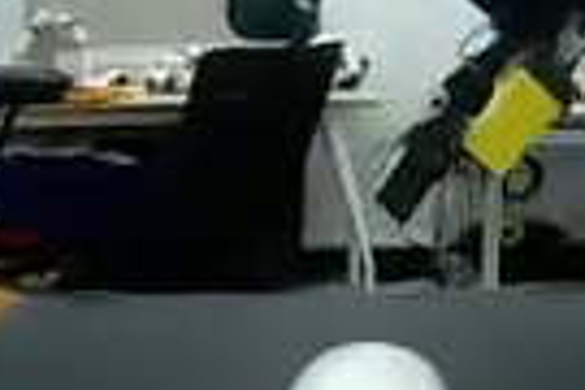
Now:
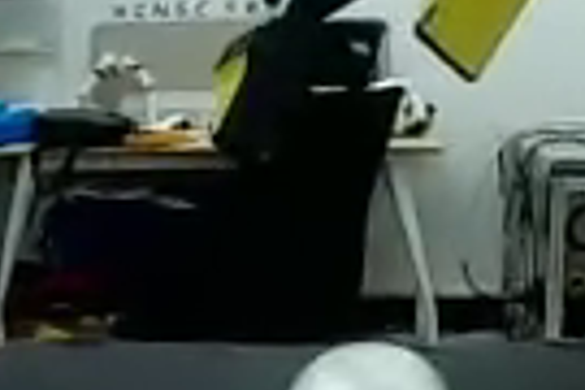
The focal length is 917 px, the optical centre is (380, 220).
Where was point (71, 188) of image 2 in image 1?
[10, 146]
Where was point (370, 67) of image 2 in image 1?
[312, 22]
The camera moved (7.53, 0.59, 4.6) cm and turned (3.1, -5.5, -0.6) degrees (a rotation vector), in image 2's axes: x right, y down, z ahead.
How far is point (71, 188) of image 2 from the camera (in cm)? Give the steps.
Match in image 1: (10, 146)
Lens distortion: too large to triangulate
Depth ≈ 274.9 cm
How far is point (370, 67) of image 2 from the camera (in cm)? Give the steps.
Match in image 1: (312, 22)
Lens distortion: small
Without the rotation = (312, 22) rotated by (-3.1, 5.5, 0.6) degrees = (402, 74)
Parallax in x = 402 − 370 = 32 px
Pixels from centre = 402 − 380 = 22 px
Depth = (focal length × move right − pixels from centre × move ahead) ÷ parallax = (917 × 7.53 − 22 × 4.6) ÷ 32 = (6905.01 − 101.2) ÷ 32 = 6803.81 ÷ 32 = 212.6 cm
